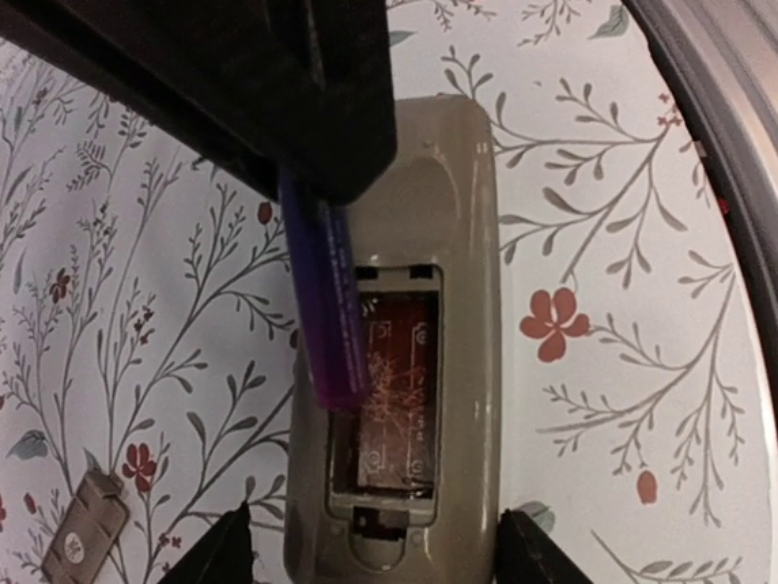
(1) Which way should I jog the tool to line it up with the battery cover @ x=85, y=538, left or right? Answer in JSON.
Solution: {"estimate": "left"}
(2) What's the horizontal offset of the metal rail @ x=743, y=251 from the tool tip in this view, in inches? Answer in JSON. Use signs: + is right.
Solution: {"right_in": 4.5}
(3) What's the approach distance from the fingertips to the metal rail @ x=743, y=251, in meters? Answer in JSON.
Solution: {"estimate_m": 0.046}
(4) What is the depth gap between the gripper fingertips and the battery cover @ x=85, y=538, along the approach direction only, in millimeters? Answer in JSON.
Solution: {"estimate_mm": 14}
